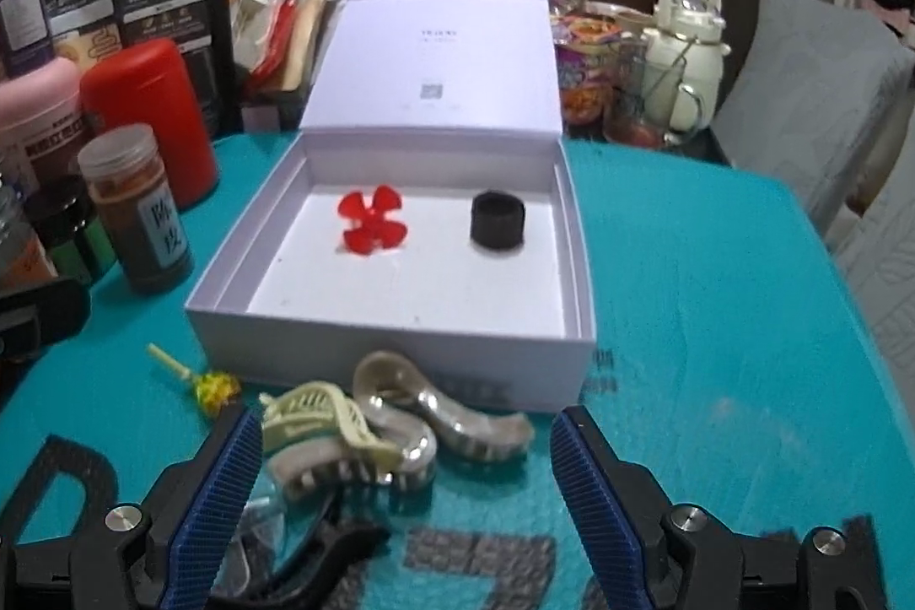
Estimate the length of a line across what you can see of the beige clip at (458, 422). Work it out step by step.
Physical span ≈ 9.0 cm
Endpoints: (354, 371), (522, 453)
Apparent span = √((522 − 354)² + (453 − 371)²) = 187 px
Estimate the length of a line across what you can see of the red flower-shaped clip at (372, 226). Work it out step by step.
Physical span ≈ 4.0 cm
Endpoints: (368, 197), (377, 250)
Apparent span = √((377 − 368)² + (250 − 197)²) = 54 px
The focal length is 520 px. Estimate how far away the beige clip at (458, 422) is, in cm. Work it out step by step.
Distance from the camera = focal length × physical span / apparent span = 520 × 9.0 / 187 = 25.0 cm
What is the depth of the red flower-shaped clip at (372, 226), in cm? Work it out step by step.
Distance from the camera = focal length × physical span / apparent span = 520 × 4.0 / 54 = 38.5 cm
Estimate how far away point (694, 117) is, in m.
0.487
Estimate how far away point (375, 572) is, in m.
0.209
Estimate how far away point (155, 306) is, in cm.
35.3
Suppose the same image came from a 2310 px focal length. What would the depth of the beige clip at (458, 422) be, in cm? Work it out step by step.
Distance from the camera = focal length × physical span / apparent span = 2310 × 9.0 / 187 = 111.2 cm
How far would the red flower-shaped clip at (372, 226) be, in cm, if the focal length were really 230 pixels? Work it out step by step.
Distance from the camera = focal length × physical span / apparent span = 230 × 4.0 / 54 = 17.0 cm
